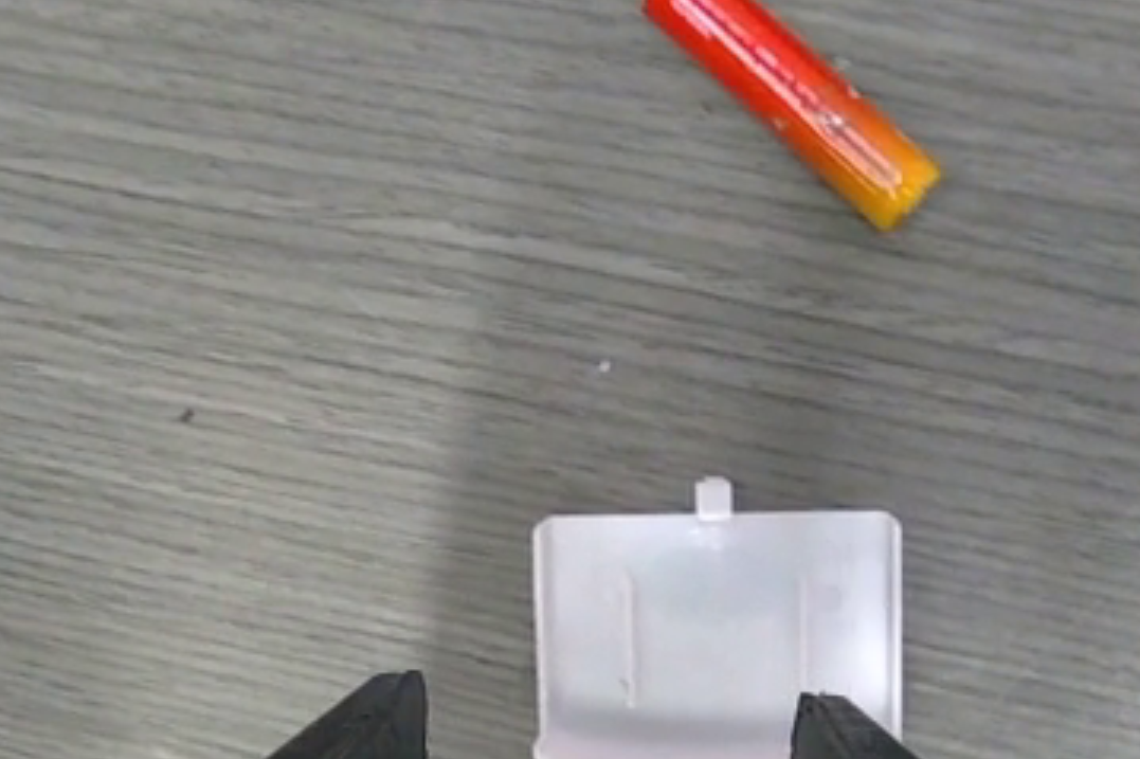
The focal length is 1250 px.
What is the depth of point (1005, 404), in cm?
16.0
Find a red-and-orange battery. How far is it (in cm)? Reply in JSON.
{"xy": [789, 90], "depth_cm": 15.0}
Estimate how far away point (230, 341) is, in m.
0.17
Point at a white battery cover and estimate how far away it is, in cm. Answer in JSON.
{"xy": [719, 646], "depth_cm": 16.7}
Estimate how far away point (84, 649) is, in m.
0.18
